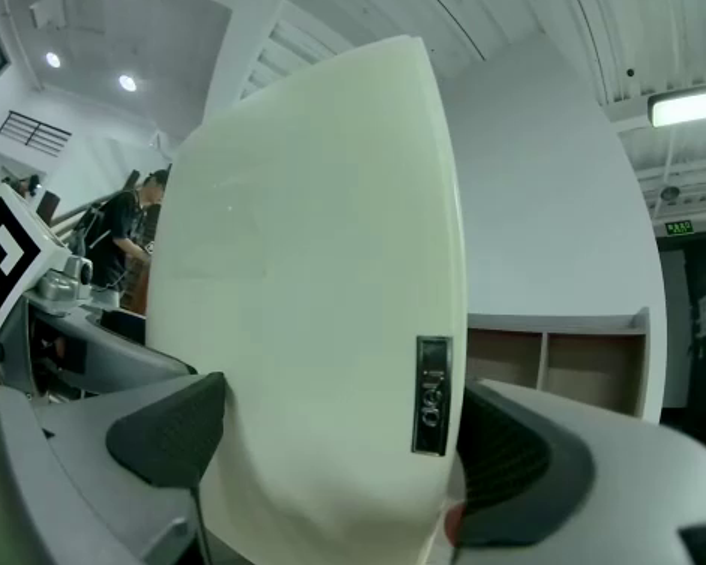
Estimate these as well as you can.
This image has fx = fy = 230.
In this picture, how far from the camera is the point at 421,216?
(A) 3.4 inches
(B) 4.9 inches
A
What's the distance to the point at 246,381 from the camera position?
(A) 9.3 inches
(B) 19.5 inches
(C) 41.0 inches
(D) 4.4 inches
D
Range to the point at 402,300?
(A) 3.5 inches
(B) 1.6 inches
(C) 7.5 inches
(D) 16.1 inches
A
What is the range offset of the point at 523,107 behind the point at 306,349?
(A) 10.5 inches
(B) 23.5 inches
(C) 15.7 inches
B
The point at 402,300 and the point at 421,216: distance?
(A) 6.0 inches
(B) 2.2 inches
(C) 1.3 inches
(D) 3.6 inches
C
